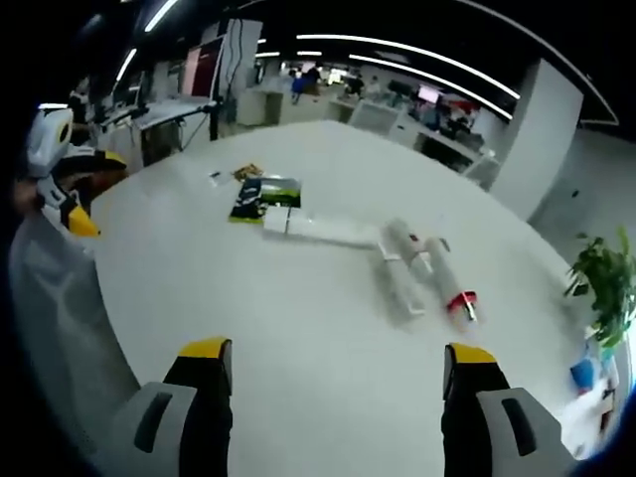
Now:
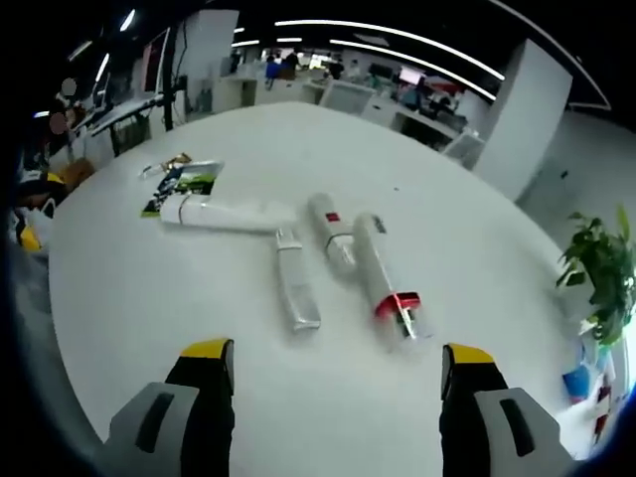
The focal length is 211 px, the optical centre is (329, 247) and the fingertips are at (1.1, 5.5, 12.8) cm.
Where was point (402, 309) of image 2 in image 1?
[468, 302]
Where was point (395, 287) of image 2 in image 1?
[462, 288]
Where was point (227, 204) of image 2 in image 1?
[329, 220]
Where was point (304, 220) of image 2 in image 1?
[386, 238]
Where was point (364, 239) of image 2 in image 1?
[436, 255]
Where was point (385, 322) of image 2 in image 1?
[455, 312]
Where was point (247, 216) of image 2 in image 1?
[349, 232]
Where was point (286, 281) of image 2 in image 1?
[399, 284]
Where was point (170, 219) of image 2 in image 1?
[275, 228]
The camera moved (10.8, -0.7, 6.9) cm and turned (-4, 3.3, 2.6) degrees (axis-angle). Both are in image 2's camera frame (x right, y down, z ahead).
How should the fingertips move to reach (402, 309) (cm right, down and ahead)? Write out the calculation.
Same point in image 1: (468, 302)
Lens distortion: too large to triangulate
Depth ≈ 17.8 cm
Right of the camera ≈ 6.6 cm
Down from the camera ≈ 5.7 cm
Offset = (right, down, depth) − fingertips = (6.6, 5.7, 17.8) − (1.1, 5.5, 12.8) = (5.5, 0.2, 5.0) cm
Between the fingers? no
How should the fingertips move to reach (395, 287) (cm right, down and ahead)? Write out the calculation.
Same point in image 1: (462, 288)
Lens distortion: too large to triangulate
Depth ≈ 18.9 cm
Right of the camera ≈ 6.1 cm
Down from the camera ≈ 3.8 cm
Offset = (right, down, depth) − fingertips = (6.1, 3.8, 18.9) − (1.1, 5.5, 12.8) = (5.0, -1.7, 6.1) cm
Between the fingers? no
